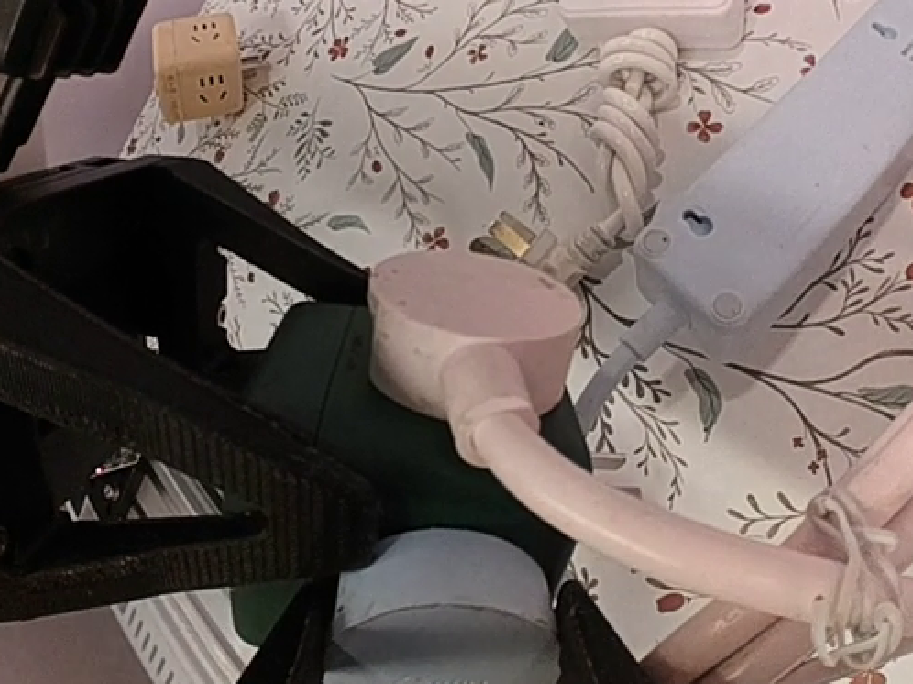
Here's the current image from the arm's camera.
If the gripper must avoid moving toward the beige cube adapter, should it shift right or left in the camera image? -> Right
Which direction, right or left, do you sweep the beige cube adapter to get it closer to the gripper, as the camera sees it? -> Right
